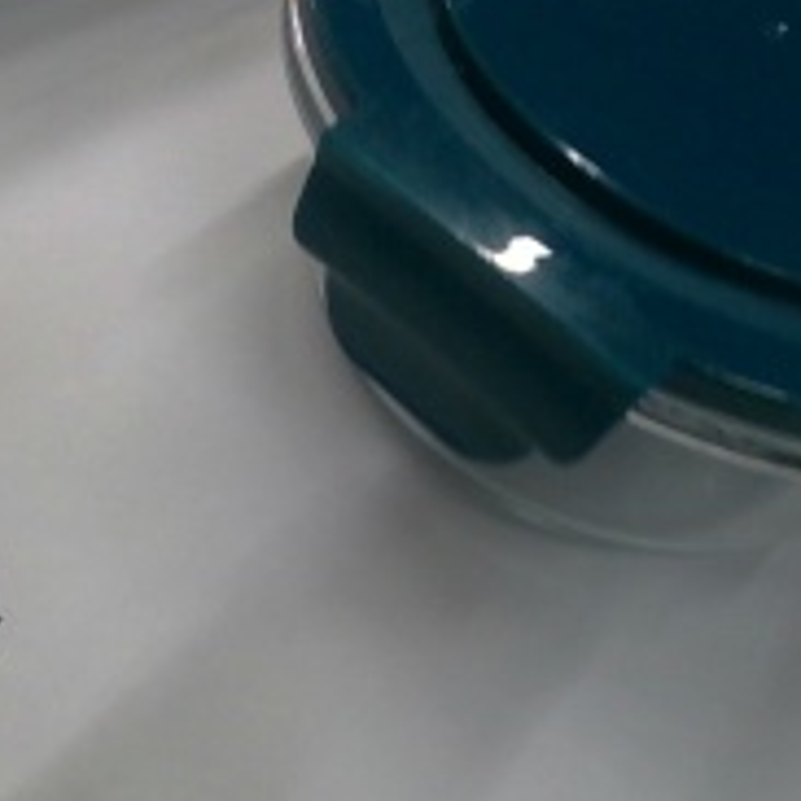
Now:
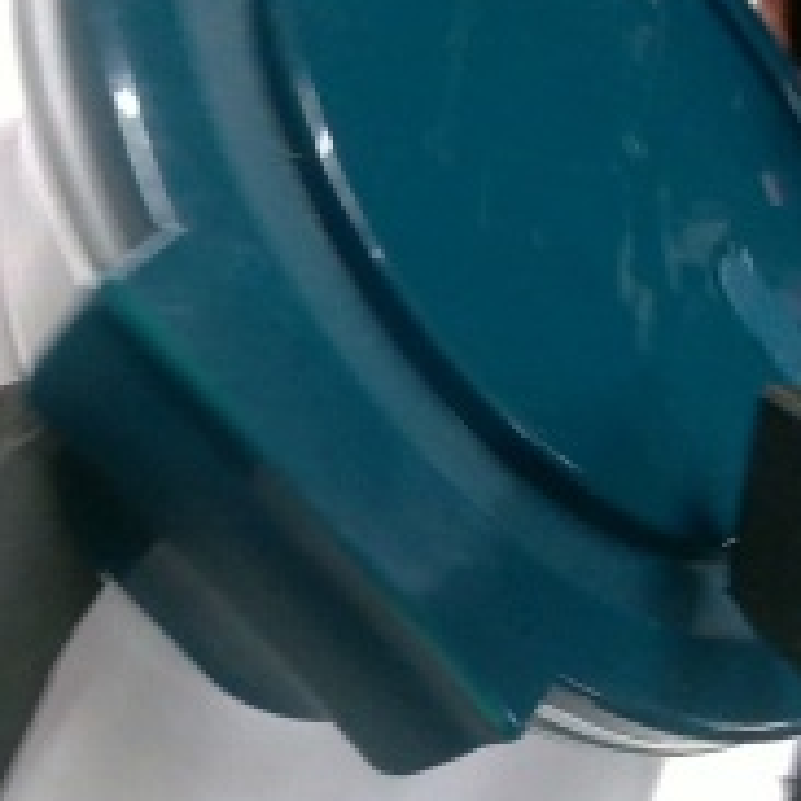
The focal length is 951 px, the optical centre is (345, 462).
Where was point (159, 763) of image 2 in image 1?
[450, 609]
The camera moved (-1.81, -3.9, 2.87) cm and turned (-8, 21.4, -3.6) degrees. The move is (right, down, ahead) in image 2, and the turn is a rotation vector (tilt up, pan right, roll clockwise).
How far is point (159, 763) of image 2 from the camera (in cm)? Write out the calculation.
Same point in image 1: (450, 609)
Lens distortion: small
With the camera's turn undone = (450, 609) rotated by (8, -21.4, 3.6) degrees = (83, 471)
Parallax in y = 471 - 763 = -292 px
Pixels from centre = 471 - 462 = 9 px
Depth = (focal length × move down - pixels from centre × move ahead) / parallax = (951 × (-3.9) - 9 × 2.87) / (-292) = (-3708.9 - 25.83) / (-292) = -3734.73 / (-292) = 12.8 cm
